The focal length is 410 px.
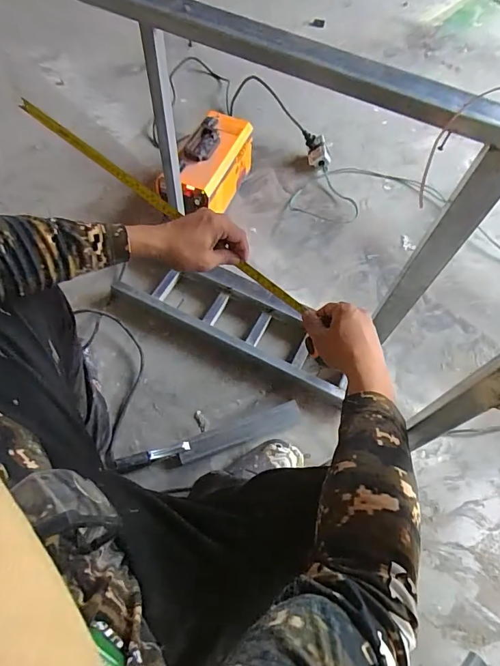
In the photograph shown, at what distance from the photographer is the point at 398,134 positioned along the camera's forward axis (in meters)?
1.433

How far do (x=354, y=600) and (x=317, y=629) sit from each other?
0.042m

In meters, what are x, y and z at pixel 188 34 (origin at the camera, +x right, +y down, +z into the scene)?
(-0.082, -0.395, 0.541)

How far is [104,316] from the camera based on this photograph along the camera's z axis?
1.001 meters

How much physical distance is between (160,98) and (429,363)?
0.845 meters

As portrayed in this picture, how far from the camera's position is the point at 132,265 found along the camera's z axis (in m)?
1.123

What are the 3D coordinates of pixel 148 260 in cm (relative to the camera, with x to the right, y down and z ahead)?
(-27.6, -19.8, 111.5)

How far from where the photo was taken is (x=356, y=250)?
1.158 meters

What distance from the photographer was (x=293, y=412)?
0.940 meters

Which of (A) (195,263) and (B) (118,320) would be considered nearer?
(A) (195,263)

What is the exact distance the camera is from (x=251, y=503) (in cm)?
47.6

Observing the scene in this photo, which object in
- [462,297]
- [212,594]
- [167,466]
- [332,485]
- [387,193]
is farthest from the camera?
[387,193]

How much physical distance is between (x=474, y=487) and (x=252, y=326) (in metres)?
0.622

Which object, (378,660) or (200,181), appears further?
(200,181)

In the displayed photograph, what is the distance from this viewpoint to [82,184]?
1.292 m

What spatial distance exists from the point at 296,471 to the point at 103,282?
0.759 m

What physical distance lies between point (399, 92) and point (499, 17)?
1.767m

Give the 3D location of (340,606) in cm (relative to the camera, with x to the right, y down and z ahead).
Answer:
(6.6, 19.9, 29.8)

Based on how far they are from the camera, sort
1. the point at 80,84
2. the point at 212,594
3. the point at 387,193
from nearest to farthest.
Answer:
1. the point at 212,594
2. the point at 387,193
3. the point at 80,84

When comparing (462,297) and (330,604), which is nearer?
(330,604)

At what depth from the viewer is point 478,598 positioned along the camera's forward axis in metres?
0.809

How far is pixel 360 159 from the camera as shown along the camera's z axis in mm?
1383

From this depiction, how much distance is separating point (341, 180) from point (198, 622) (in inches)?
49.47
